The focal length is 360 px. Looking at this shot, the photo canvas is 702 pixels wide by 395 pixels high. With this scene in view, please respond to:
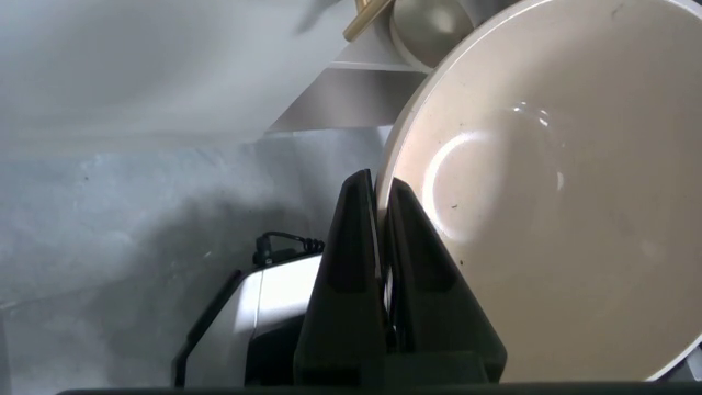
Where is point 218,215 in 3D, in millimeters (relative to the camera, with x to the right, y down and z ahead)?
(-276, 32, 744)

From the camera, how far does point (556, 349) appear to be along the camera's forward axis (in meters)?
0.14

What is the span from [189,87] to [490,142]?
29.5cm

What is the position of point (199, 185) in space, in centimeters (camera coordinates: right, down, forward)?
(-30.9, -2.9, 72.5)

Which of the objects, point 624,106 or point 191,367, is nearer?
point 624,106

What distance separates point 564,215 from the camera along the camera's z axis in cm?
16.3

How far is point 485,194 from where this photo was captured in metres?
0.17

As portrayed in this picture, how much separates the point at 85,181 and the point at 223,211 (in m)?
0.24

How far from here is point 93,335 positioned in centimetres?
64.8

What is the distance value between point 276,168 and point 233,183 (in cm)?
10.1

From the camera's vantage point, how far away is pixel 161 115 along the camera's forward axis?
40.0cm

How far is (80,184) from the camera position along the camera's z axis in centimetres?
62.8

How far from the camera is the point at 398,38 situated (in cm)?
48.0

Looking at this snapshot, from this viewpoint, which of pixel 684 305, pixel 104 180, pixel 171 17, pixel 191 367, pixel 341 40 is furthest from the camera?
pixel 104 180

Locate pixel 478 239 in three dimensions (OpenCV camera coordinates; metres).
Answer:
(0.059, 0.018, 0.165)

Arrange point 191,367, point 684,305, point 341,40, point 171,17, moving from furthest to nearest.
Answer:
1. point 191,367
2. point 341,40
3. point 171,17
4. point 684,305

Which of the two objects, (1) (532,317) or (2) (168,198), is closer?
(1) (532,317)

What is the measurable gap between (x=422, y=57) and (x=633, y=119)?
387 mm

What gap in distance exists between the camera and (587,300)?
0.496ft

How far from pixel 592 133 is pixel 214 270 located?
2.387 ft

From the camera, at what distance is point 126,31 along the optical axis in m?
0.23

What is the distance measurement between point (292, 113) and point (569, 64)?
0.59 meters
